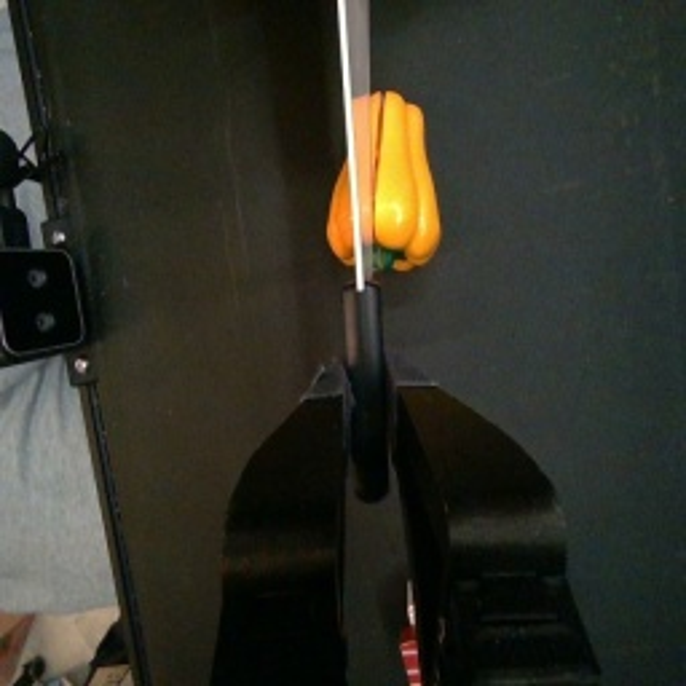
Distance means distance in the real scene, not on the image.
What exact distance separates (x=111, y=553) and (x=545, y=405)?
0.268 metres

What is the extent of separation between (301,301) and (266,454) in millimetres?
153

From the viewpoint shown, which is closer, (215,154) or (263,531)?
(263,531)

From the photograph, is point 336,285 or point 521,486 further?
point 336,285

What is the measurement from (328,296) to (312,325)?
1.5 centimetres

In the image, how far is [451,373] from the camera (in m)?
0.231

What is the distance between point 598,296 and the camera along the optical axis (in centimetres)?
21.8

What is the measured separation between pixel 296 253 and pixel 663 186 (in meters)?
0.192

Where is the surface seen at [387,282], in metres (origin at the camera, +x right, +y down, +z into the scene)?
(0.023, -0.024, 0.232)

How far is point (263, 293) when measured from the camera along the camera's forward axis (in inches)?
9.47

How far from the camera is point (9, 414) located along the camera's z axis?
36.8 centimetres

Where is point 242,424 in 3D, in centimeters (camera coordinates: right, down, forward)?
(-6.1, 3.7, 24.8)

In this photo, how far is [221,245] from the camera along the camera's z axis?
242mm

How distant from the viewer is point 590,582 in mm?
229

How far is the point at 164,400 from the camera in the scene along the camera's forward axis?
253mm

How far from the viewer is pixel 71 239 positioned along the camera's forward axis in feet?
0.816

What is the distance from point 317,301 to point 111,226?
12.9 cm

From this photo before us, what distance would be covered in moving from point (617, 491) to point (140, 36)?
0.327 metres

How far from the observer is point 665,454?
22.0cm

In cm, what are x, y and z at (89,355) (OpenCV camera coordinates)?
(-15.6, 0.7, 25.4)

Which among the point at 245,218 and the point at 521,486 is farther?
the point at 245,218
